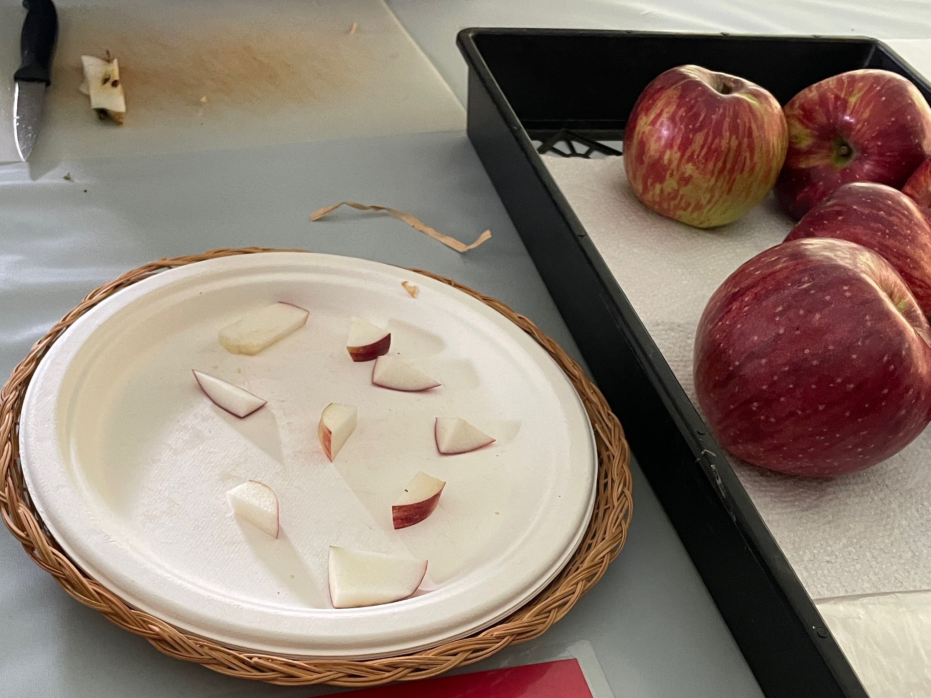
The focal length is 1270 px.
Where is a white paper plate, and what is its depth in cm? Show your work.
Position in the image: (189, 453)
Opposite edges: (20, 427), (593, 484)
Size in the image = √((593 − 20)² + (484 − 427)²) = 576 px
Actual size ≈ 23.3 cm
Distance from the camera = focal length × actual size ÷ size in the image = 1270 × 23.3 ÷ 576 = 51.4 cm
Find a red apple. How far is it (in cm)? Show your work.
Position in the image: (703, 145)
Opposite edges: (624, 163), (784, 126)
Size in the image = √((784 − 624)² + (163 − 126)²) = 164 px
Actual size ≈ 8.6 cm
Distance from the camera = focal length × actual size ÷ size in the image = 1270 × 8.6 ÷ 164 = 66.6 cm
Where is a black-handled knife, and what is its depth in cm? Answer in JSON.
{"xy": [33, 71], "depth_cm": 69.7}
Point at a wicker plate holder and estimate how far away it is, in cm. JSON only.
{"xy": [291, 667], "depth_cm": 43.3}
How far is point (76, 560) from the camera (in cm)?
45.5
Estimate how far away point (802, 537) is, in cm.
53.2
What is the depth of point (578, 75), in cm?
74.0
